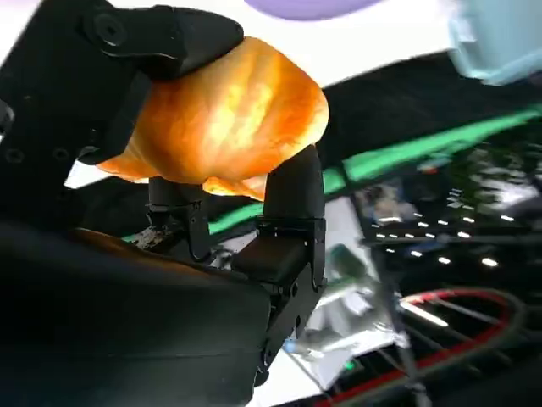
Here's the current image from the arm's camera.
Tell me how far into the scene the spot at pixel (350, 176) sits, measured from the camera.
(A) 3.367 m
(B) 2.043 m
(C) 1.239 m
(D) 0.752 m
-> D
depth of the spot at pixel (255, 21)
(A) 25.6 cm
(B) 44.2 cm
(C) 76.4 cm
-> A
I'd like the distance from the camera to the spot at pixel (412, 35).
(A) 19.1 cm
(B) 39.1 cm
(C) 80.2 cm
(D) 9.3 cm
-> B
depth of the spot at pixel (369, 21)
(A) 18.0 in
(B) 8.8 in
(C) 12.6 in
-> C
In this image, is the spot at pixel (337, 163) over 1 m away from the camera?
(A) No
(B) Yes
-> A
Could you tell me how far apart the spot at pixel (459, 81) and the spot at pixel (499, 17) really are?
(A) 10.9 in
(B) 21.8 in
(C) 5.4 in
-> B
